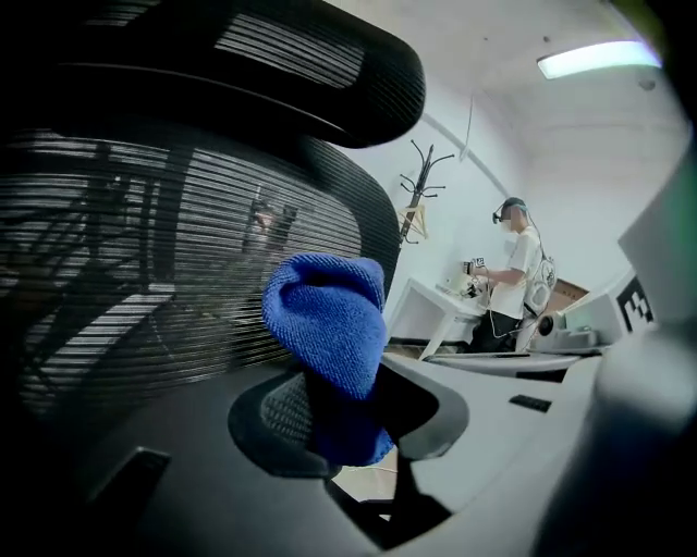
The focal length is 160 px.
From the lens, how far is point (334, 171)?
126 millimetres

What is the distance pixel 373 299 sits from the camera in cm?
8.8

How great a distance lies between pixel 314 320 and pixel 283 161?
0.105 metres

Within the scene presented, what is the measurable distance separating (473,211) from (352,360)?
6.493 ft

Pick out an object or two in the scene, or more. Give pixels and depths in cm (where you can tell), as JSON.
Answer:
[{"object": "blue cloth", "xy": [327, 327], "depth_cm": 7.4}, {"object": "person", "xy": [514, 285]}]

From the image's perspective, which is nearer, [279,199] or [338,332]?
[338,332]

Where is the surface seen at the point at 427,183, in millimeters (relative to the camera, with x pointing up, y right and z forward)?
(781, 681, 1187)

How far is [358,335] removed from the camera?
0.074 meters

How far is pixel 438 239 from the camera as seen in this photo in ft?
4.548

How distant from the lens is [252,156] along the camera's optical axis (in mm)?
80

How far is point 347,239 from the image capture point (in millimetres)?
161

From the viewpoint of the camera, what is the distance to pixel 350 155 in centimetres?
100.3

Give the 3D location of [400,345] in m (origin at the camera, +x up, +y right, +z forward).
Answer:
(-0.763, 0.597, 1.687)

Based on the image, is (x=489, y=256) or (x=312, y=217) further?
(x=489, y=256)

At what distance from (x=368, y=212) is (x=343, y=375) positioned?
5.93 inches

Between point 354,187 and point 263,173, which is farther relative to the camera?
point 354,187

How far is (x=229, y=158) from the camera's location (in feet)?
0.233

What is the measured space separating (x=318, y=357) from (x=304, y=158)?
12.9 cm
